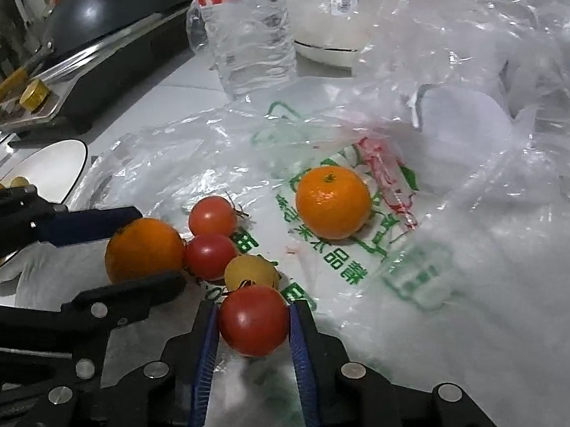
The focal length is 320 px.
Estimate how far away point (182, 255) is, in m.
0.17
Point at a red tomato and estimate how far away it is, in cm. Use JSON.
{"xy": [255, 313], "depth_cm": 11.2}
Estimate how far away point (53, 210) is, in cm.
14.8
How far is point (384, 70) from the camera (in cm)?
16.1
